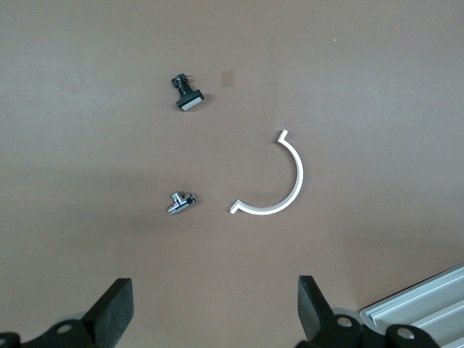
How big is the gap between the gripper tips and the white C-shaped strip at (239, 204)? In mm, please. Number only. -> 409
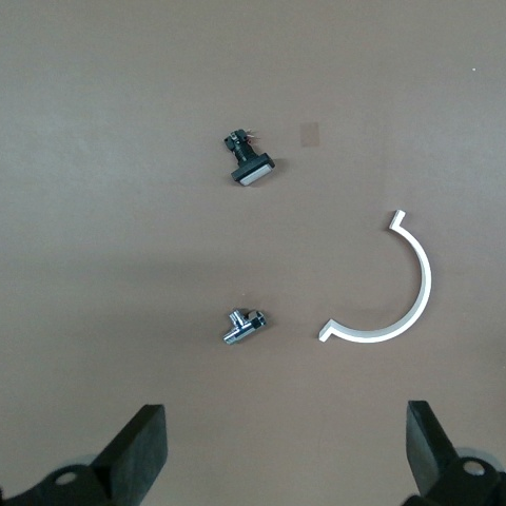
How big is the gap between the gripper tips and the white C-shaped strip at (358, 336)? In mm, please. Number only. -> 382
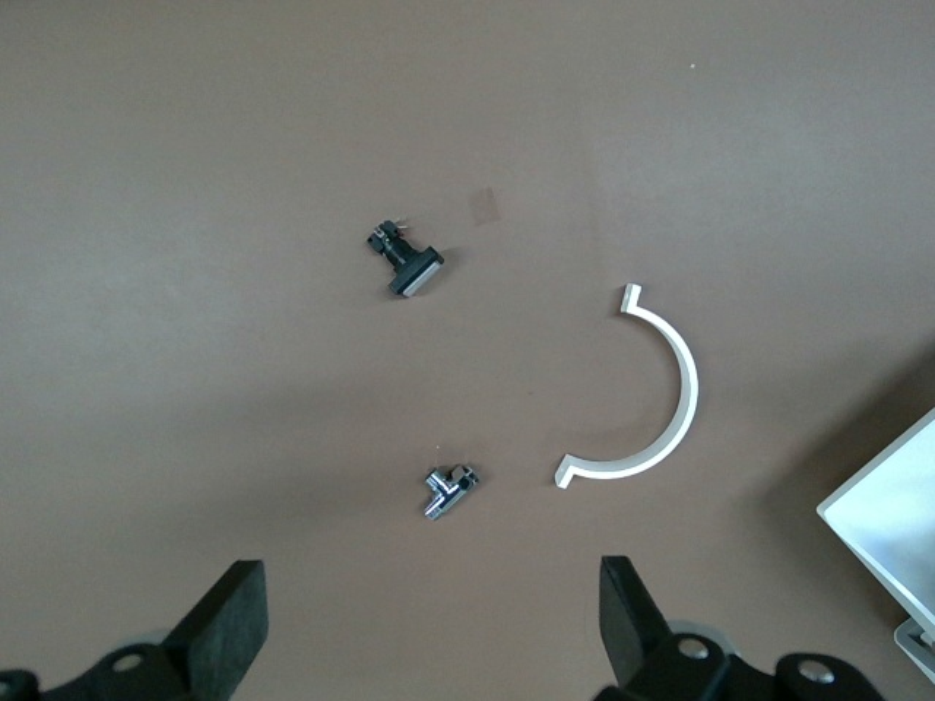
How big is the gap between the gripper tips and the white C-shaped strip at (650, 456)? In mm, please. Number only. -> 398
